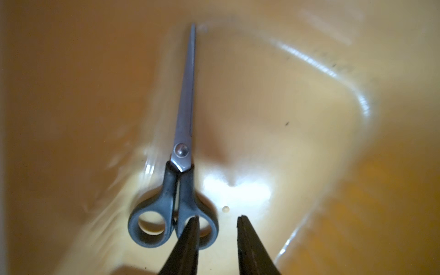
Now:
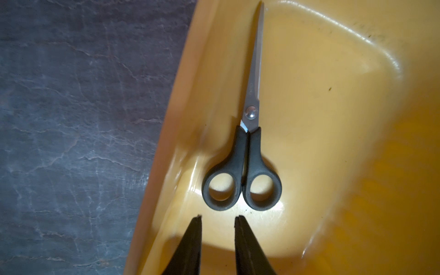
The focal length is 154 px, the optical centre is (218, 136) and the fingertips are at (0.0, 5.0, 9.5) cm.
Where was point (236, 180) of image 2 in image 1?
[165, 219]
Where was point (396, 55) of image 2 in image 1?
[364, 89]
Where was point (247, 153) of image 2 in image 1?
[177, 193]
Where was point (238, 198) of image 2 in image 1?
[169, 236]
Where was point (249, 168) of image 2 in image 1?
[180, 208]
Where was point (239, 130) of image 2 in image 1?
[168, 168]
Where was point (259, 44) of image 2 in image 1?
[190, 71]
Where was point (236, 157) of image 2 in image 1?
[165, 196]
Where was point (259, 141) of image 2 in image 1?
[193, 180]
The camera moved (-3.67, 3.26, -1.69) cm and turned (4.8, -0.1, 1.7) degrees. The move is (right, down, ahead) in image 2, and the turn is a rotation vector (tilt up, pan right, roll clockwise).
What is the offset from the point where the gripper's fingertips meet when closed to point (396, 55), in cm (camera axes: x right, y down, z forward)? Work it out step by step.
In image 1: (364, 89)
Lens distortion: small
Without the rotation = (364, 89) rotated by (-4.8, 0.1, -1.7) degrees = (360, 99)
Disparity in y = 99 - 55 = 44 px
Pixels from centre = 99 - 136 = -37 px
Depth = (focal length * move down - pixels from centre * move ahead) / disparity = (154 * 3.26 - (-37) * (-1.69)) / 44 = (502.04 - 62.53) / 44 = 439.51 / 44 = 10.0 cm
Right of the camera ≈ 11.6 cm
Down from the camera ≈ -4.9 cm
Offset = (right, down, depth) - fingertips = (11.6, -4.9, 10.0) - (0.0, 5.0, 9.5) = (11.6, -9.9, 0.5) cm
Between the fingers? no
